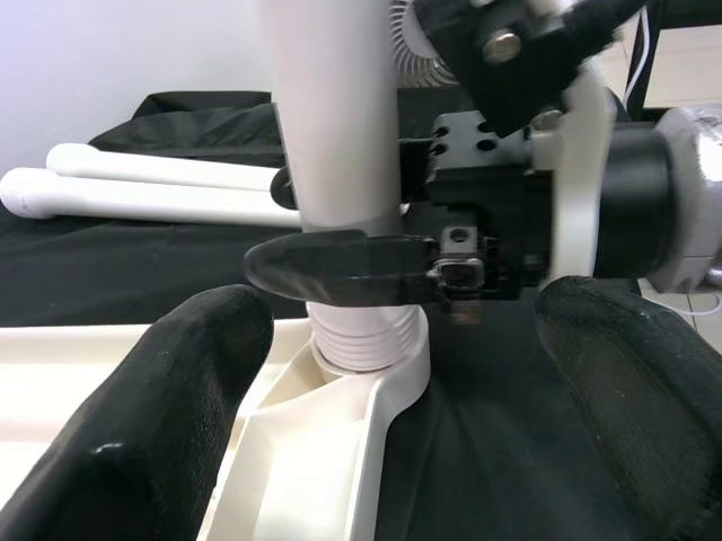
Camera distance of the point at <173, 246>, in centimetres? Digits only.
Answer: 31.6
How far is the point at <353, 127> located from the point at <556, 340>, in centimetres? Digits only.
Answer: 8.2
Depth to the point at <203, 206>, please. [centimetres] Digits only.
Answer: 32.7
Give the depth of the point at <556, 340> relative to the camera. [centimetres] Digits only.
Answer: 9.3
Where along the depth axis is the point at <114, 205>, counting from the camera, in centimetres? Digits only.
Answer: 33.6
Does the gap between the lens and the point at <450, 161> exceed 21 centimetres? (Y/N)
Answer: N
